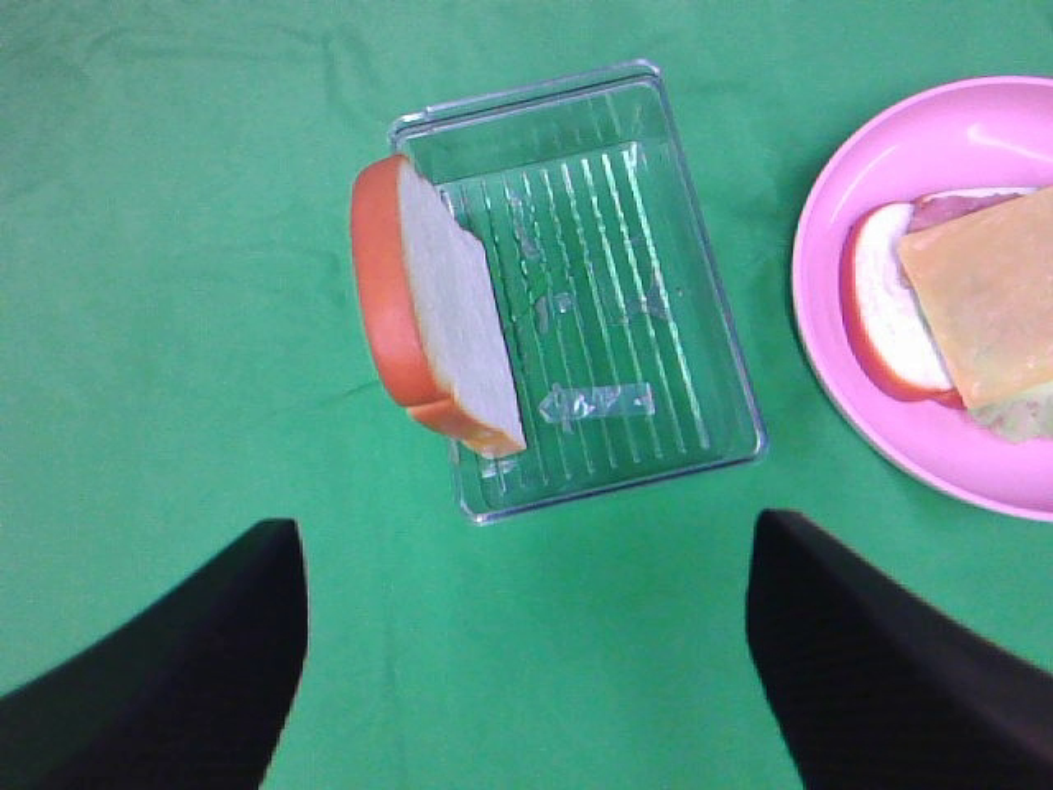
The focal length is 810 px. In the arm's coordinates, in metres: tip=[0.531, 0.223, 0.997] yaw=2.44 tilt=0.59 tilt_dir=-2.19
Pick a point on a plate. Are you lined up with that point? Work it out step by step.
Plate: at (966, 132)
Spot straight below the gripper: (542, 552)
Offset right in the image ≈ 0.209 m
Offset up in the image ≈ 0.204 m
Image right, in the arm's axes = (cos(yaw), sin(yaw)) = (cos(2.44), sin(2.44)) = (-0.764, 0.645)
Image up, in the arm's axes = (-sin(yaw), cos(yaw)) = (-0.645, -0.764)
Move = offset right * image right + offset up * image up = 0.209 * (-0.764, 0.645) + 0.204 * (-0.645, -0.764) = (-0.291, -0.021) m
Target = tip + move = (0.531, 0.223) + (-0.291, -0.021) = (0.240, 0.202) m
Distance to move = sqrt((-0.291)^2 + (-0.021)^2) = 0.292 m
Lined up (within 0.02 m)? 0.292 >= 0.02, so no
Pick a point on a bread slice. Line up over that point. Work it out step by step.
Bread slice: at (425, 292)
Spot straight below the gripper: (542, 552)
Offset right in the image ≈ -0.040 m
Offset up in the image ≈ 0.091 m
Image right, in the arm's axes = (cos(yaw), sin(yaw)) = (cos(2.44), sin(2.44)) = (-0.764, 0.645)
Image up, in the arm's axes = (-sin(yaw), cos(yaw)) = (-0.645, -0.764)
Move = offset right * image right + offset up * image up = -0.040 * (-0.764, 0.645) + 0.091 * (-0.645, -0.764) = (-0.028, -0.095) m
Target = tip + move = (0.531, 0.223) + (-0.028, -0.095) = (0.503, 0.128) m
Distance to move = sqrt((-0.028)^2 + (-0.095)^2) = 0.099 m
Lined up before moving (within 0.02 m)? 0.099 >= 0.02, so no
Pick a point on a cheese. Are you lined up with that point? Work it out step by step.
Cheese: at (978, 270)
Spot straight below the gripper: (542, 552)
Offset right in the image ≈ 0.195 m
Offset up in the image ≈ 0.126 m
Image right, in the arm's axes = (cos(yaw), sin(yaw)) = (cos(2.44), sin(2.44)) = (-0.764, 0.645)
Image up, in the arm's axes = (-sin(yaw), cos(yaw)) = (-0.645, -0.764)
Move = offset right * image right + offset up * image up = 0.195 * (-0.764, 0.645) + 0.126 * (-0.645, -0.764) = (-0.230, 0.030) m
Target = tip + move = (0.531, 0.223) + (-0.230, 0.030) = (0.301, 0.253) m
Distance to move = sqrt((-0.230)^2 + 0.030^2) = 0.232 m
Lined up (within 0.02 m)? 0.232 >= 0.02, so no
